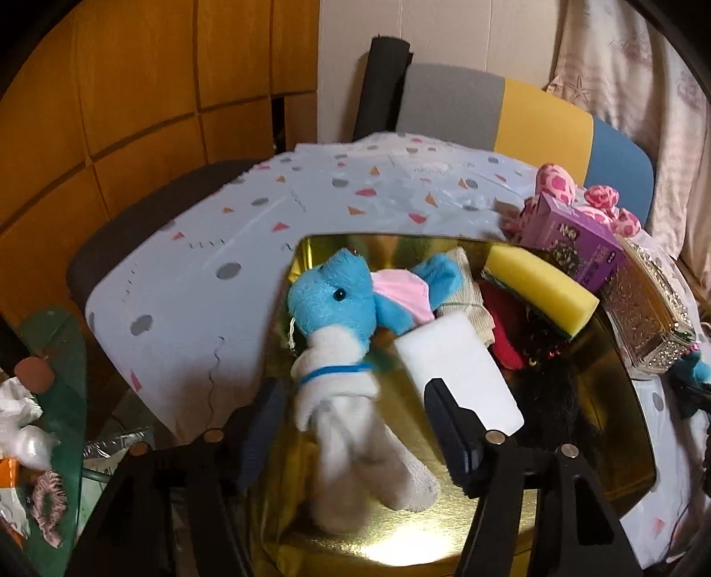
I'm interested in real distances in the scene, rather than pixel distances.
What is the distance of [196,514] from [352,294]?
158mm

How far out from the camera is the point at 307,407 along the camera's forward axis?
0.134 meters

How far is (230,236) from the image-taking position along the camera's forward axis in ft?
1.121

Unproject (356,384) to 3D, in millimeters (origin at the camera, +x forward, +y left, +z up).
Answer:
(136, -2, -38)

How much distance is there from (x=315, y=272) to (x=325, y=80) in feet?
4.592

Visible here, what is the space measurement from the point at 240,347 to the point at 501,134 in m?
1.035

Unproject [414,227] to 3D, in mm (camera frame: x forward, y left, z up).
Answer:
(357, -84, 115)

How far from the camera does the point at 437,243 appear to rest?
256mm

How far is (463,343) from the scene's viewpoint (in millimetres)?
175

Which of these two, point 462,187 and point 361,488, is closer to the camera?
point 361,488

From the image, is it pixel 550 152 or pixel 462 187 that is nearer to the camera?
pixel 462 187

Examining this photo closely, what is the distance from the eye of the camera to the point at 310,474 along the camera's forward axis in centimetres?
15.1

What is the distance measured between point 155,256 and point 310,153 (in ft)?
1.511

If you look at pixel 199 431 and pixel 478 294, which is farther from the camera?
pixel 478 294

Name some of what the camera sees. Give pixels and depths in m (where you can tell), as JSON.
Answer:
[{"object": "white foam block", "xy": [462, 364], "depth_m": 0.169}, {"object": "yellow sponge", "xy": [542, 284], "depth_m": 0.173}, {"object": "silver embossed box", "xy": [649, 320]}, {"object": "white sock", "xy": [355, 444], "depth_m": 0.123}, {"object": "table", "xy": [186, 284], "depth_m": 0.272}, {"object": "purple carton", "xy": [573, 240], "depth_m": 0.225}]

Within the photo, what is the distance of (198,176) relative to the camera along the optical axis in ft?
1.777

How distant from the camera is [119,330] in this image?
22.4cm

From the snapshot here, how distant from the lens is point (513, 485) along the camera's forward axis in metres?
0.050
